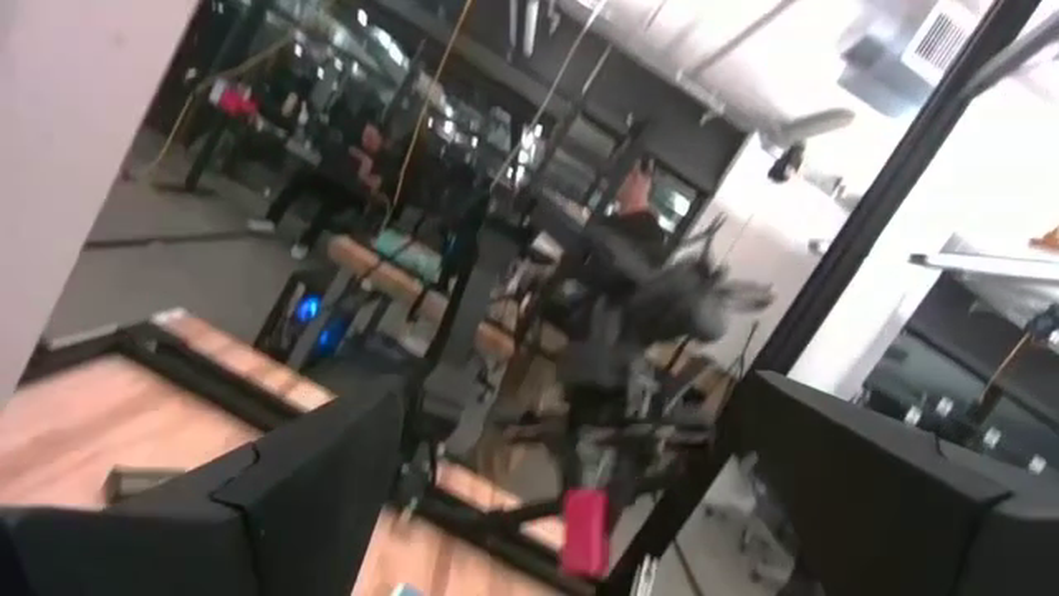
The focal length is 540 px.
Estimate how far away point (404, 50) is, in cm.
454.0
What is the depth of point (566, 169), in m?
4.790
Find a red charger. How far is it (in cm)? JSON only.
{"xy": [586, 545], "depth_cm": 38.1}
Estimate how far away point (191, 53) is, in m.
4.447
